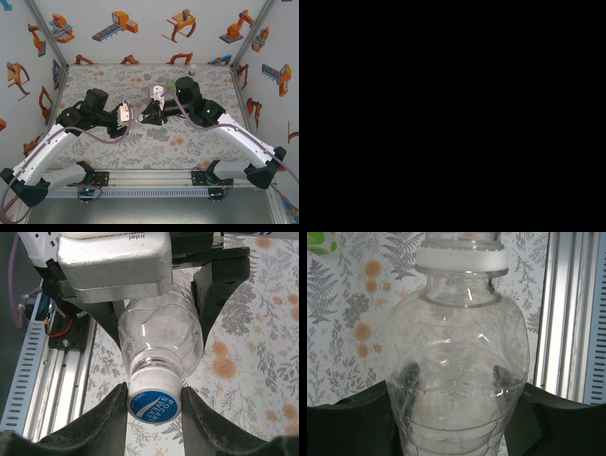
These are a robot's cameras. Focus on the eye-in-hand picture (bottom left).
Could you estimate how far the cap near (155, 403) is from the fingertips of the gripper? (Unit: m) 0.014 m
